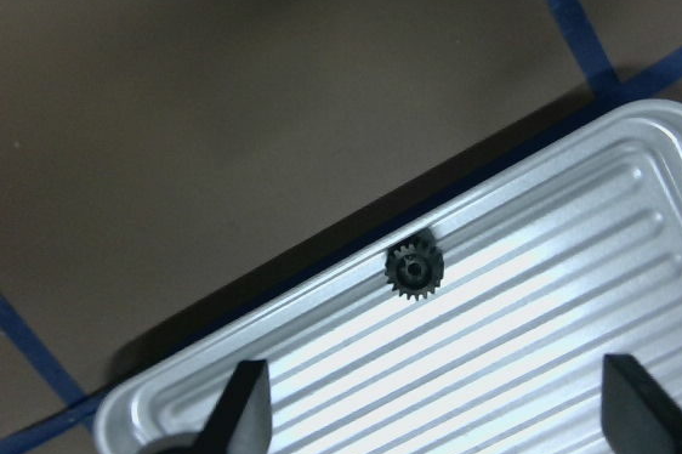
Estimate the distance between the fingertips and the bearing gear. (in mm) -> 55 mm
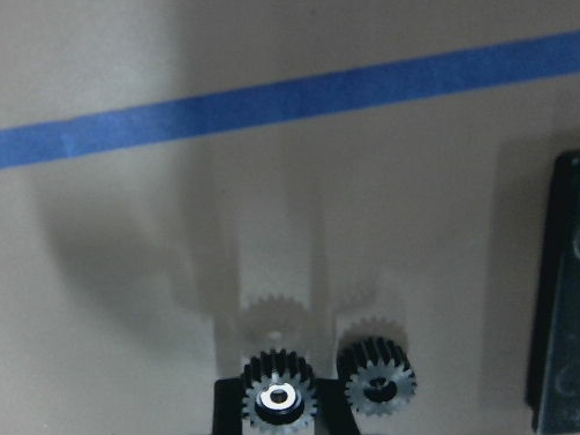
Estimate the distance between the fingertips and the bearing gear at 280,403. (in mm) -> 8 mm
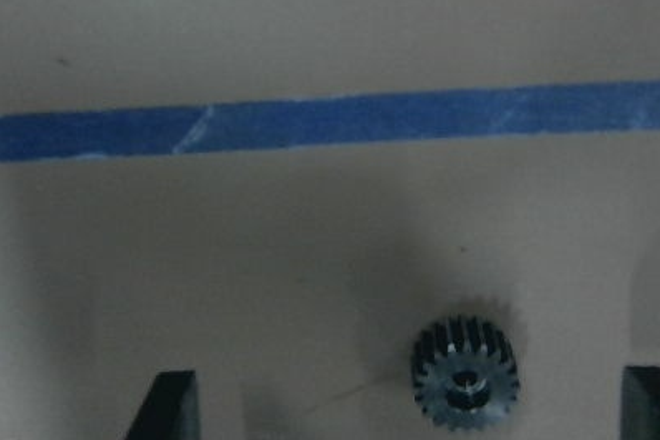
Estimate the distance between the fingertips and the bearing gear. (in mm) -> 13 mm
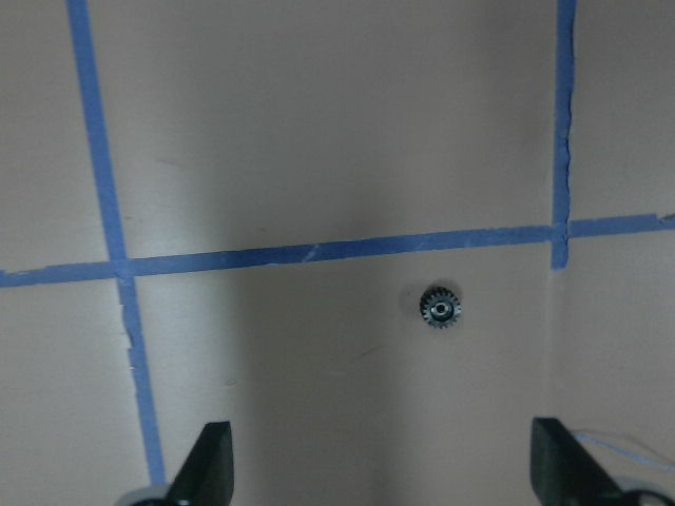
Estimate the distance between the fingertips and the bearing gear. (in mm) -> 126 mm
